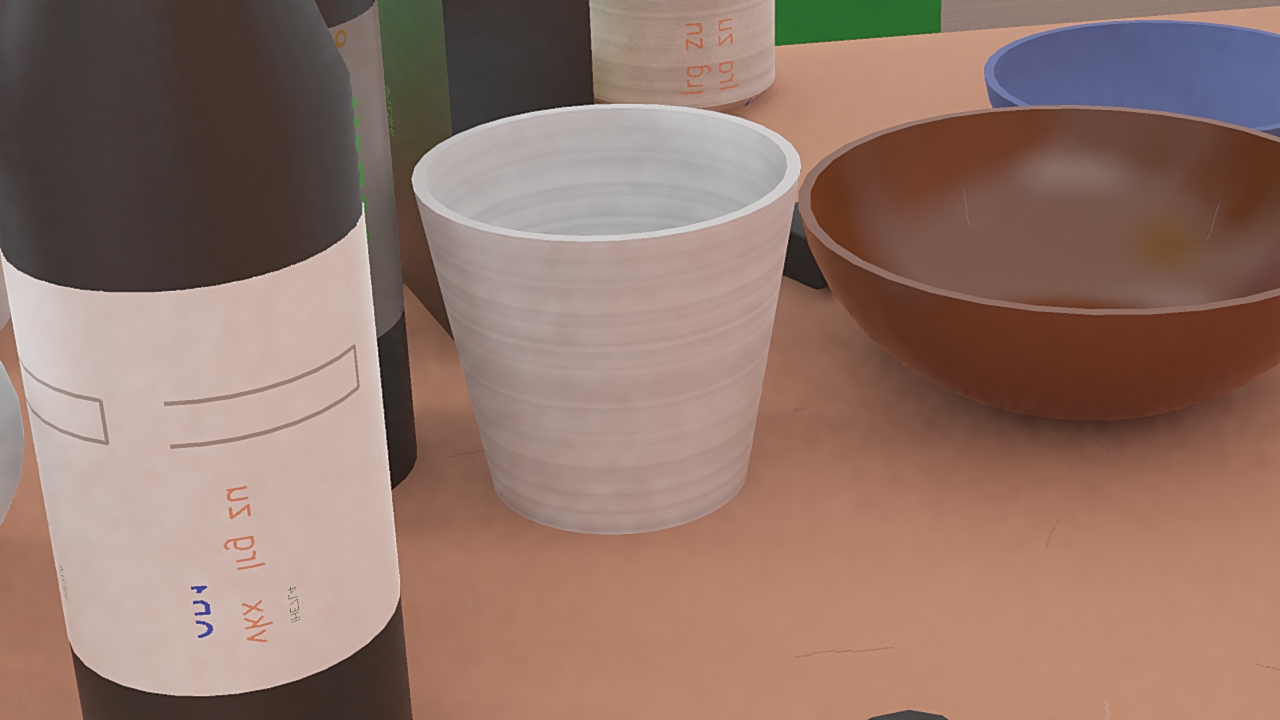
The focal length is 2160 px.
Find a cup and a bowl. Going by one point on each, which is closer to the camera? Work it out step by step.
Cup: pixel (612, 324), depth ≈ 45.9 cm
Bowl: pixel (1059, 245), depth ≈ 60.2 cm
Comparison: 45.9 < 60.2
Closer to the camera: cup
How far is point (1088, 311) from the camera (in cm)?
48.1
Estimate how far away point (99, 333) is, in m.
0.341
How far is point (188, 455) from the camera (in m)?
0.349
